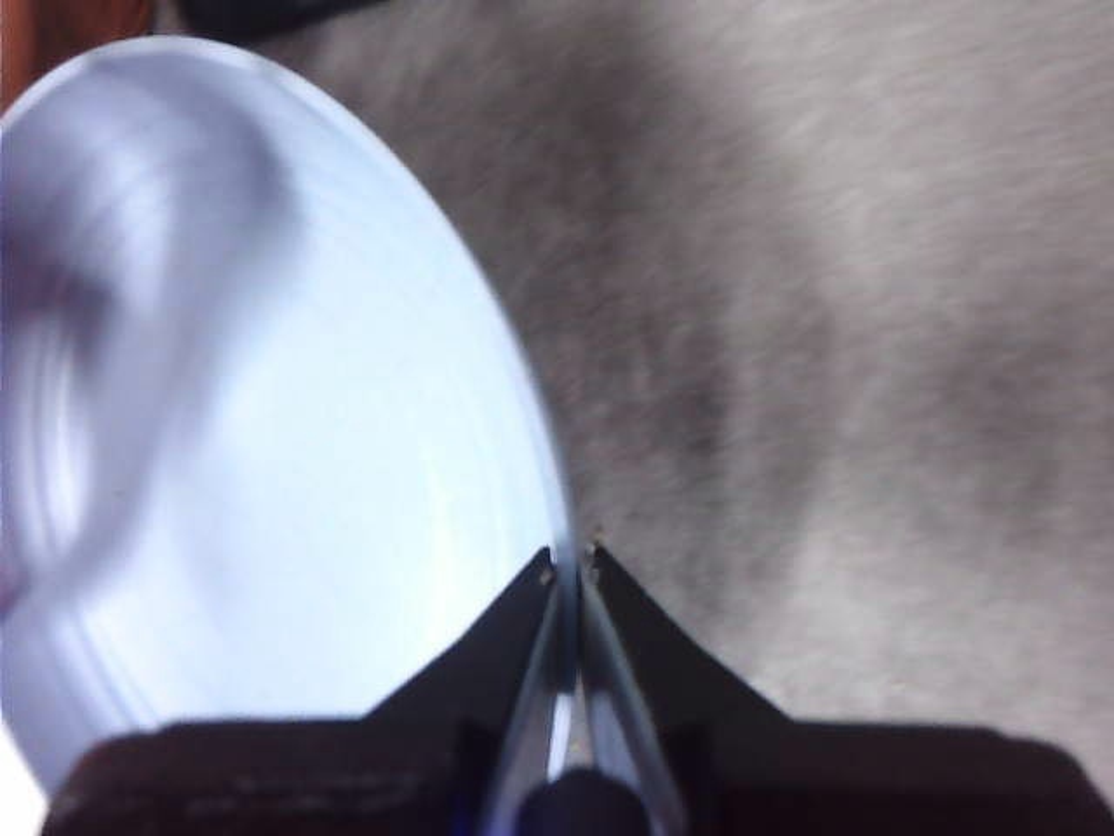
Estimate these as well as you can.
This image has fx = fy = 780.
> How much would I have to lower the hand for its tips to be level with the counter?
7 cm
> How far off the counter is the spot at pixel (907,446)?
0 cm
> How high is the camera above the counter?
17 cm
